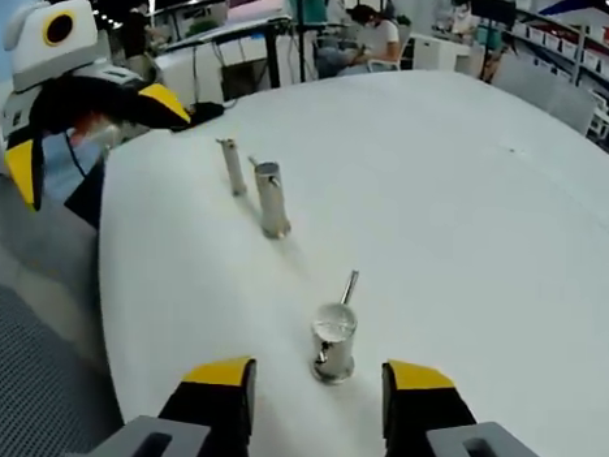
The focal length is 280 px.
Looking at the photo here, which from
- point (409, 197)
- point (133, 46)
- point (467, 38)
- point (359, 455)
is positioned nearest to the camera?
point (359, 455)

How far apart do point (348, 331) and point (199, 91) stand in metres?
2.011

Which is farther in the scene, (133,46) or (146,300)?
(133,46)

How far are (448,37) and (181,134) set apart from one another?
15.897 ft

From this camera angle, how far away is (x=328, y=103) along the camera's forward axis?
1.602 ft

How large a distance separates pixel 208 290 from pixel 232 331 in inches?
1.65

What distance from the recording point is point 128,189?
32.3 centimetres

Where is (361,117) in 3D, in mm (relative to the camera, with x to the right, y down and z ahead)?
(94, -187, 430)

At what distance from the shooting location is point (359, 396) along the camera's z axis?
13.8 cm

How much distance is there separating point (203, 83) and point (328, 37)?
143.9 cm

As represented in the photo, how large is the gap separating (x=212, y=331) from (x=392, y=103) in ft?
1.673

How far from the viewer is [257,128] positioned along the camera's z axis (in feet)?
1.372

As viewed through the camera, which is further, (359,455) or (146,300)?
(146,300)

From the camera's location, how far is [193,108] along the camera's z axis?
458 mm

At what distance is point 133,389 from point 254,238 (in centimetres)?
16.1

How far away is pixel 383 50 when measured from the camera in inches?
69.97

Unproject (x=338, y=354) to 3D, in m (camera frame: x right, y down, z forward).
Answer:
(0.016, 0.058, 0.116)

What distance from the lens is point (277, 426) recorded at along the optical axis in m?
0.127

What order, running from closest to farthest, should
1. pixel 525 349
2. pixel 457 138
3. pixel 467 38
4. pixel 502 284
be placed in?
pixel 525 349 < pixel 502 284 < pixel 457 138 < pixel 467 38

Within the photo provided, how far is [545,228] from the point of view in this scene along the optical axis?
225 millimetres

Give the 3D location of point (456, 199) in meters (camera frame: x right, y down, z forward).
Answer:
(0.163, -0.033, 0.264)

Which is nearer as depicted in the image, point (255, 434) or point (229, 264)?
point (255, 434)

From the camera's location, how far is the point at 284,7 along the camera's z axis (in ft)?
1.797
